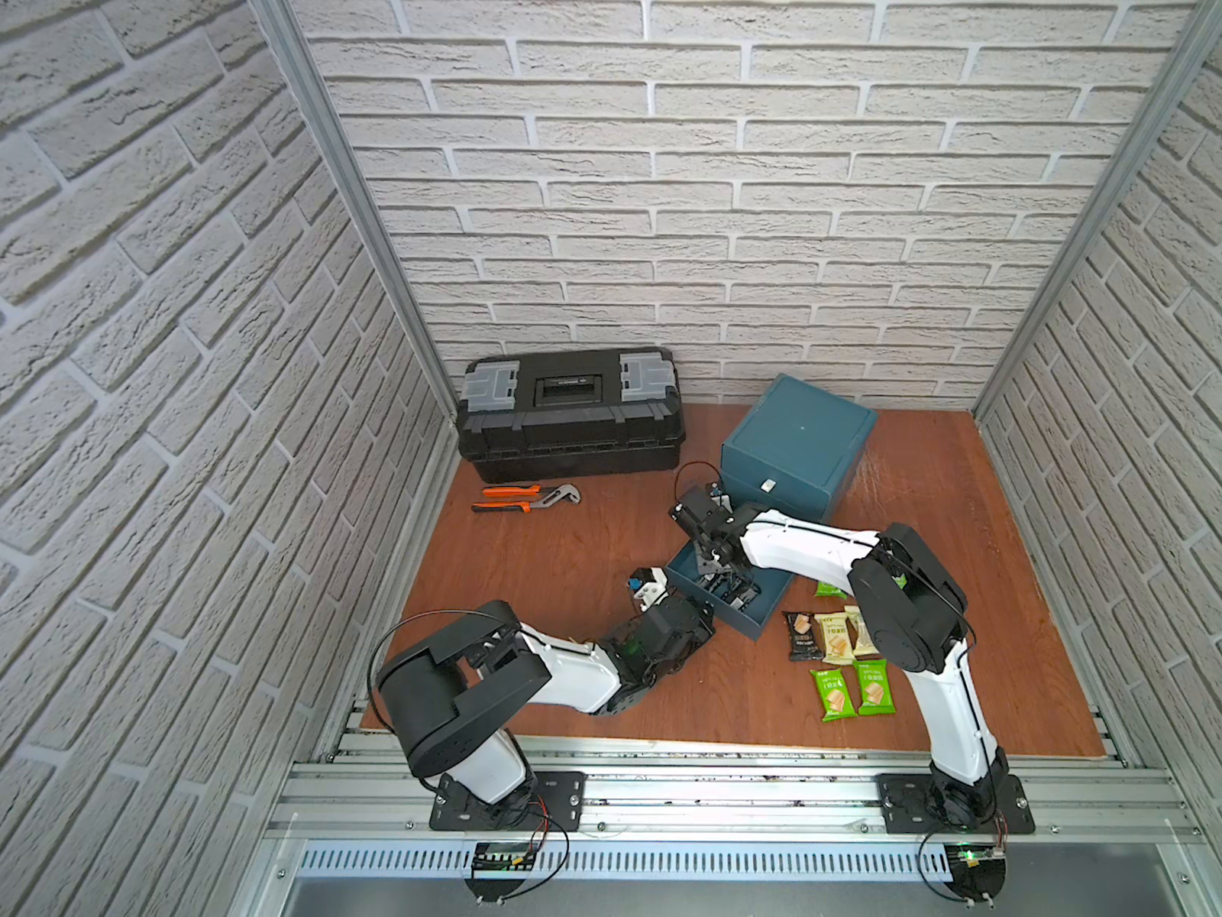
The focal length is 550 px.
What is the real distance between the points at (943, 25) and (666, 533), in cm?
85.9
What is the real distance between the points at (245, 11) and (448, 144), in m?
0.254
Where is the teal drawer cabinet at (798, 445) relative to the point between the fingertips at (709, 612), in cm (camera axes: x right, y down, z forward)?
14.0, -27.1, -2.5
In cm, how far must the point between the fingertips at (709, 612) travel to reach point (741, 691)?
12.9
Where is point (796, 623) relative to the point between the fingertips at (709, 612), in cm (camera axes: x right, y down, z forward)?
14.2, 2.0, 0.5
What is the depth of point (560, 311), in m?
1.081
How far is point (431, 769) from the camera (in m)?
0.445
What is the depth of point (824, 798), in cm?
77.4
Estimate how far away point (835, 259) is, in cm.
99.6
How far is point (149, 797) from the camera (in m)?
0.572
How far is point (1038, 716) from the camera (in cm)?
83.9
